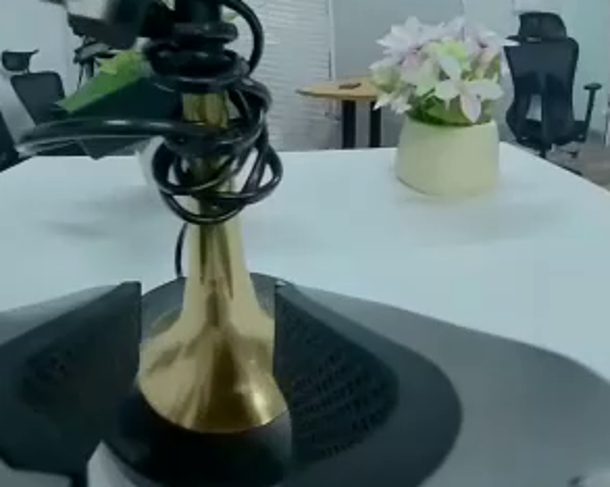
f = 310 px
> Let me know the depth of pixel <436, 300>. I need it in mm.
215 mm
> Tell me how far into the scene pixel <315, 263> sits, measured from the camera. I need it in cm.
24.8 cm
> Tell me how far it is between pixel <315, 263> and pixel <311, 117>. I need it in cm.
217.3 cm
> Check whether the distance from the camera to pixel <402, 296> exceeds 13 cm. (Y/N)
Y
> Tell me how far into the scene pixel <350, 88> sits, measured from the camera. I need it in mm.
1484 mm
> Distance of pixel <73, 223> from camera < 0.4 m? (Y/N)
Y
